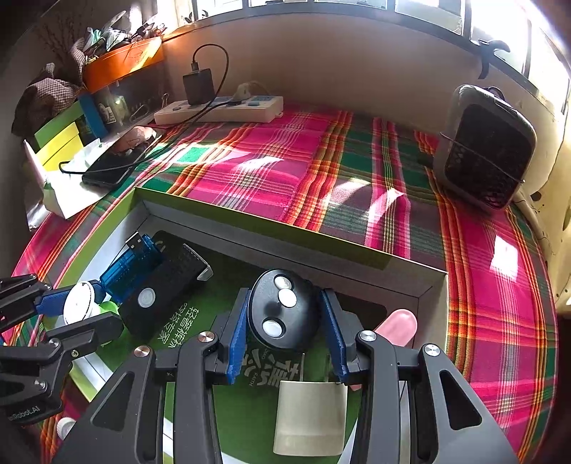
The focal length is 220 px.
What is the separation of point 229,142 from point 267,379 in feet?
0.86

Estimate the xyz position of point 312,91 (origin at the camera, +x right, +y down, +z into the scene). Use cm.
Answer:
(5.4, -28.1, 34.6)

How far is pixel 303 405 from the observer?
78mm

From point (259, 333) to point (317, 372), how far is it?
0.04 meters

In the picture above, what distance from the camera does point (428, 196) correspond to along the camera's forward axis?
0.20m

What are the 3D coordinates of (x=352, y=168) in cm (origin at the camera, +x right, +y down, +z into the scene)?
(7.5, -7.7, 22.2)

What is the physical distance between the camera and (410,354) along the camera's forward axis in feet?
0.22

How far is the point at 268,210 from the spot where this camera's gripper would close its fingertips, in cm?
8.1

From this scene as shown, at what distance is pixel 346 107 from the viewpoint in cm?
34.7

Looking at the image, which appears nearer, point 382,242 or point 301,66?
point 382,242

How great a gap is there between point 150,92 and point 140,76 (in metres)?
0.07

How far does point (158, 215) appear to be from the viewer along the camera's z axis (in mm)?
174

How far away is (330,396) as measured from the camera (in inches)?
3.16

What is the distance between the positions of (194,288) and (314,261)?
3.17 inches

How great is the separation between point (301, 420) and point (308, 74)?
46.3cm

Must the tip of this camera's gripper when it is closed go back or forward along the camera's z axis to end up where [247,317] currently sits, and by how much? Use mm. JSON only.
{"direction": "back", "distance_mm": 26}

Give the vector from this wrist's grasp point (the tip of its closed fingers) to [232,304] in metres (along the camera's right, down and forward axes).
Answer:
(-0.033, 0.004, 0.001)

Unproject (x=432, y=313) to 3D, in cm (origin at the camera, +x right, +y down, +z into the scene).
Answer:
(8.5, 4.2, 9.9)

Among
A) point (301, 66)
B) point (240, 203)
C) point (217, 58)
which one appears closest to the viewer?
point (240, 203)

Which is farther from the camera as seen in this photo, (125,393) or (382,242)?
(382,242)

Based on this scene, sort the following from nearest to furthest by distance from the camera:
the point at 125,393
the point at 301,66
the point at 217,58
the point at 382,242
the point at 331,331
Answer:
the point at 125,393, the point at 331,331, the point at 382,242, the point at 301,66, the point at 217,58

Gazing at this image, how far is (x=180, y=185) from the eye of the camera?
0.21 metres

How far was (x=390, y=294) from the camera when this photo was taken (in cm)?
12.7

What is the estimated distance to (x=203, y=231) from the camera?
0.16 meters

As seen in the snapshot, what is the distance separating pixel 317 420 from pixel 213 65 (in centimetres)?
57.4

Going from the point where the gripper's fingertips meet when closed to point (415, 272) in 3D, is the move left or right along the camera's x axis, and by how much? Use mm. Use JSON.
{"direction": "right", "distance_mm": 74}

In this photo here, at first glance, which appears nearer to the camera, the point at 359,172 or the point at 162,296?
the point at 162,296
